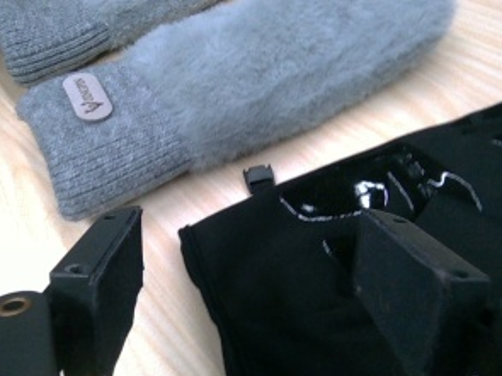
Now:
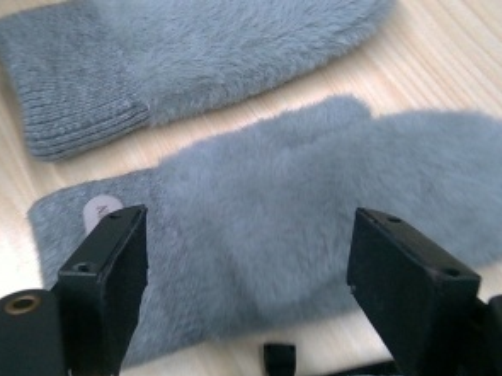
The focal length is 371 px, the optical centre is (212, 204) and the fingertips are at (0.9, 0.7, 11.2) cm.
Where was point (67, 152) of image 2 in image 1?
[43, 70]
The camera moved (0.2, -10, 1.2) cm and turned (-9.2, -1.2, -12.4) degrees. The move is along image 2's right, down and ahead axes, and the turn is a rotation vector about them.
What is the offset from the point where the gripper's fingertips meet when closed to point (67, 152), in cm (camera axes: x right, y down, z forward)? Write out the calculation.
In image 1: (43, 70)
Lens distortion: small
Without the rotation = (43, 70) rotated by (9.2, 1.2, 12.4) degrees = (80, -36)
Shift in y = -36 − 152 = -188 px
Pixels from centre = -36 − 204 = -240 px
Depth = (focal length × move down − pixels from centre × move ahead) / shift = (371 × (-10) − (-240) × 1.2) / (-188) = (-3710 − (-288)) / (-188) = -3422 / (-188) = 18.2 cm
Right of the camera = (x − centre x) × depth / focal length = (67 − 212) × 18.2 / 371 = -7.1 cm
Down from the camera = (y − centre y) × depth / focal length = (152 − 204) × 18.2 / 371 = -2.6 cm
Offset = (right, down, depth) − fingertips = (-7.1, -2.6, 18.2) − (0.9, 0.7, 11.2) = (-8.0, -3.3, 7.0) cm
Between the fingers? no
